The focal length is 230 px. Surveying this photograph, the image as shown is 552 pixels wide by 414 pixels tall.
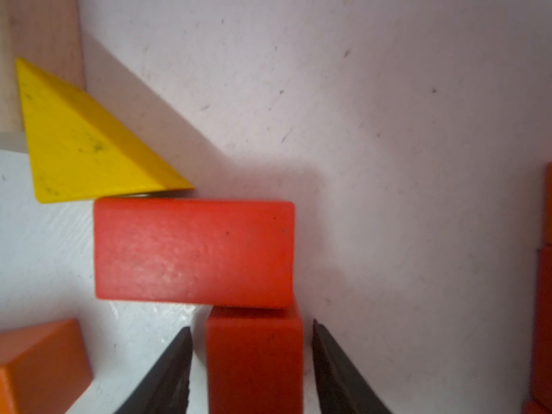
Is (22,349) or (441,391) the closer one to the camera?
(22,349)

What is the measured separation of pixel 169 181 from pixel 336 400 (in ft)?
0.27

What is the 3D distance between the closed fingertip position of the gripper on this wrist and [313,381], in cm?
3.0

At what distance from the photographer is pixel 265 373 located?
6.9 cm

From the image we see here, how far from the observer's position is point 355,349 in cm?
10.1

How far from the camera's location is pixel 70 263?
0.09 metres

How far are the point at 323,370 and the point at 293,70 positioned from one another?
103 mm

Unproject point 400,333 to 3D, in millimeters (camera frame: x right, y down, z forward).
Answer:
(51, 49, 102)

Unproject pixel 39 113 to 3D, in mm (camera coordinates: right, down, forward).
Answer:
(-70, -26, 62)

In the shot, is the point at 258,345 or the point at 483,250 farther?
the point at 483,250

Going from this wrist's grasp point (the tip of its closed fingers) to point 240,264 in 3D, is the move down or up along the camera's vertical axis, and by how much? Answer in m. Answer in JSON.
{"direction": "up", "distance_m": 0.035}

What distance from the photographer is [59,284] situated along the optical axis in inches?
3.62

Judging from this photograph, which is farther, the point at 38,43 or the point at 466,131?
the point at 466,131

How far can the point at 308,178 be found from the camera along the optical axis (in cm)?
9.4

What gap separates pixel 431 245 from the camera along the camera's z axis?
99mm

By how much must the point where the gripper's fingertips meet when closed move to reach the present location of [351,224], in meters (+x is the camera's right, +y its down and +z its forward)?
(0.038, -0.044, 0.002)

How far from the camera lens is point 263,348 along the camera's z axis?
0.07 metres

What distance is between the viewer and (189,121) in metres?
0.09

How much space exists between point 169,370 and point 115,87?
0.10 meters

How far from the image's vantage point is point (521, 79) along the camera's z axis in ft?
0.32

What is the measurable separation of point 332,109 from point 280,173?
0.100 ft

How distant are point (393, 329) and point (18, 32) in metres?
0.17

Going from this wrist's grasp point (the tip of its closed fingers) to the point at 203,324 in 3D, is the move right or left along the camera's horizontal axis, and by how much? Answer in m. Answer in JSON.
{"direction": "left", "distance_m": 0.024}

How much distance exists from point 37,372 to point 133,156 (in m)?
0.08

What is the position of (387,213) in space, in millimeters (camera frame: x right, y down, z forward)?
(44, 2, 98)
